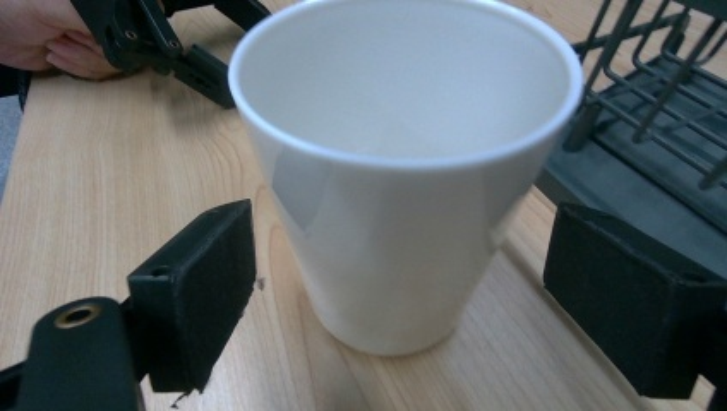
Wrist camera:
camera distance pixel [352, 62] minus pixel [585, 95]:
-5 cm
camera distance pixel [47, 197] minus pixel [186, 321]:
13 cm
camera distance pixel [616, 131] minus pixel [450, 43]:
7 cm
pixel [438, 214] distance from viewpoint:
7 cm
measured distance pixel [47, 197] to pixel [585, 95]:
27 cm
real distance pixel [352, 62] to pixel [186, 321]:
8 cm
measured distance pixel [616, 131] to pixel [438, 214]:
16 cm
